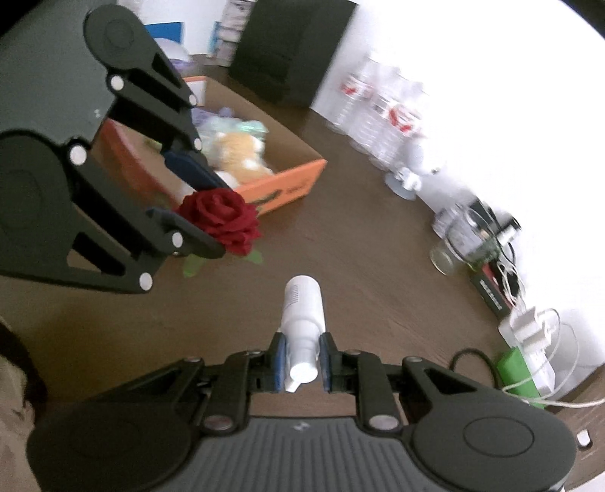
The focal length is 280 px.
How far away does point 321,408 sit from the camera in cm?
26.0

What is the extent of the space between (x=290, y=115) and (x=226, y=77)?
258mm

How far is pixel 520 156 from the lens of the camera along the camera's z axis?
15.29 inches

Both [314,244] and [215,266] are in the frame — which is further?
[314,244]

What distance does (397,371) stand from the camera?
93mm

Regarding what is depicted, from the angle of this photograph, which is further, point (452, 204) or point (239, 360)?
point (452, 204)

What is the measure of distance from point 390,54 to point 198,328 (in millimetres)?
644

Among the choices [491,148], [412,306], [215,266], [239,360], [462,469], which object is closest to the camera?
[462,469]

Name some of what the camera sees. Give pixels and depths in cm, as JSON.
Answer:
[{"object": "rose", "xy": [220, 219], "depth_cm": 15.6}, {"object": "white spray bottle", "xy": [302, 306], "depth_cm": 15.3}, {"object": "open orange cardboard box", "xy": [287, 186], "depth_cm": 35.4}]

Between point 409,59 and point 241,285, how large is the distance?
0.570m

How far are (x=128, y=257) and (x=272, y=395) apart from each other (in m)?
0.203

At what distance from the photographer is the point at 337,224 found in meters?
0.421

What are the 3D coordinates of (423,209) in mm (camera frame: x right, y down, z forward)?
(262, -139, 562)

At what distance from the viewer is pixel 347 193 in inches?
18.92

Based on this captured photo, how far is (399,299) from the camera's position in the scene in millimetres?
383

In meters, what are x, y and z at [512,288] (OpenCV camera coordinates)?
(0.437, 0.031, 0.468)

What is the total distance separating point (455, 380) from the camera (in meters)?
0.071

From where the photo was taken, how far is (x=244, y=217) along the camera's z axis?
16.5cm
